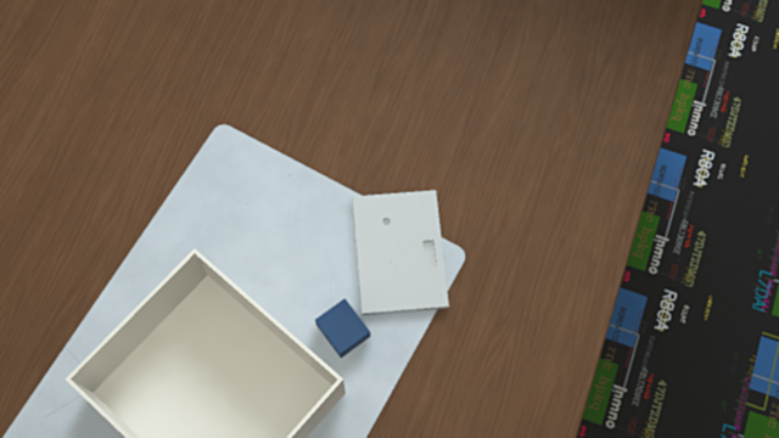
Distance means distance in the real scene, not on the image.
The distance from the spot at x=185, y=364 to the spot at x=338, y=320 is 17.2 cm.
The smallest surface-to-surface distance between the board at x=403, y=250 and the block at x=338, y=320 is 0.7 cm.
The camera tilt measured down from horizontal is 70 deg.
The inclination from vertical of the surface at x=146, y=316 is 0 deg.
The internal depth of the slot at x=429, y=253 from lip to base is 0.4 cm.
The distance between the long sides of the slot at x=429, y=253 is 1.3 cm.
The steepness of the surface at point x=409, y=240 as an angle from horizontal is 0 deg.
